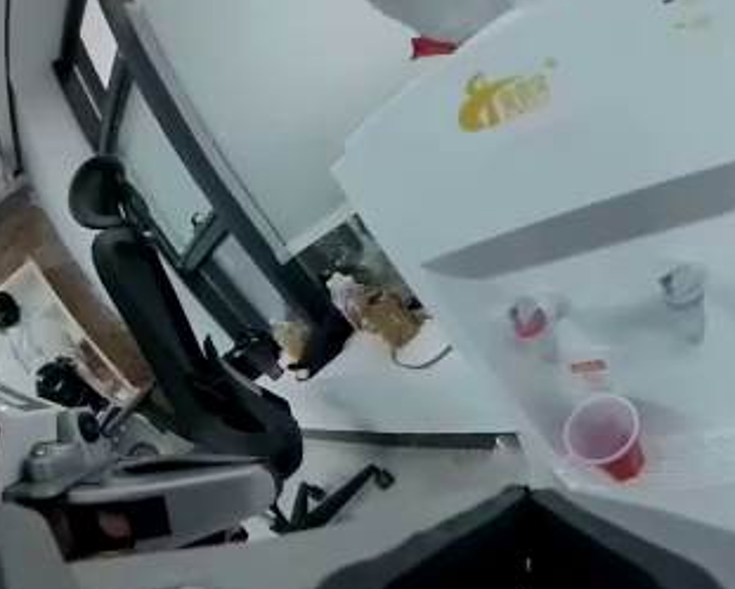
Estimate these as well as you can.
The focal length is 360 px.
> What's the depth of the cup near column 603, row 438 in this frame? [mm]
approx. 272 mm
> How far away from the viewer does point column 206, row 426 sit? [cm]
approx. 82.5 cm
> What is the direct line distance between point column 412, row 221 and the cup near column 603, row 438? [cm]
approx. 26.9 cm
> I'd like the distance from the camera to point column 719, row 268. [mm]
approx. 150 mm
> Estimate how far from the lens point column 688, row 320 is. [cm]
approx. 15.2 cm
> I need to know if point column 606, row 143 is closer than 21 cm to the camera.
yes
